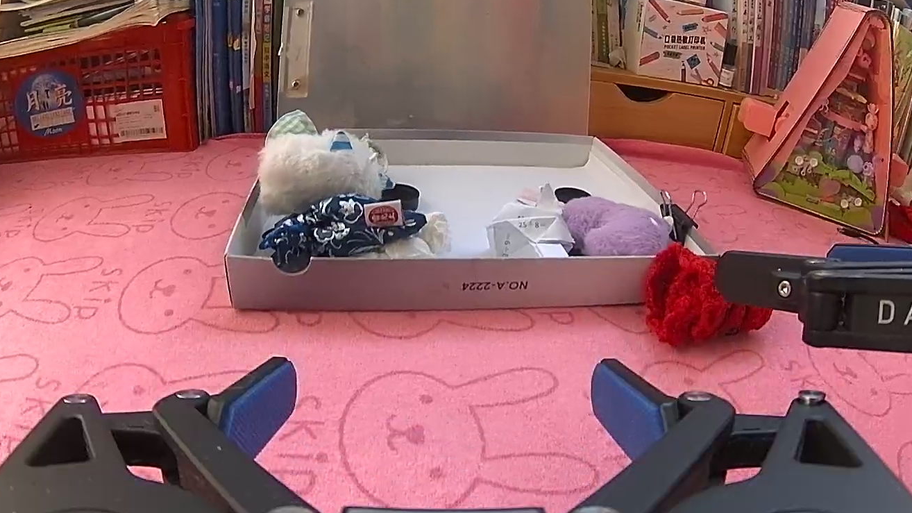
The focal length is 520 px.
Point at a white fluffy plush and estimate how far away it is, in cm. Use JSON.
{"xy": [300, 170], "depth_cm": 29.7}
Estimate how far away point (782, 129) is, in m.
0.472
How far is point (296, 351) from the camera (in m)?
0.250
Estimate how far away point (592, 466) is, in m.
0.200
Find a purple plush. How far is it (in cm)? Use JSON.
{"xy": [602, 226], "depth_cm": 32.8}
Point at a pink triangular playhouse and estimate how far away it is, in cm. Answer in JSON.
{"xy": [817, 154], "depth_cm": 45.2}
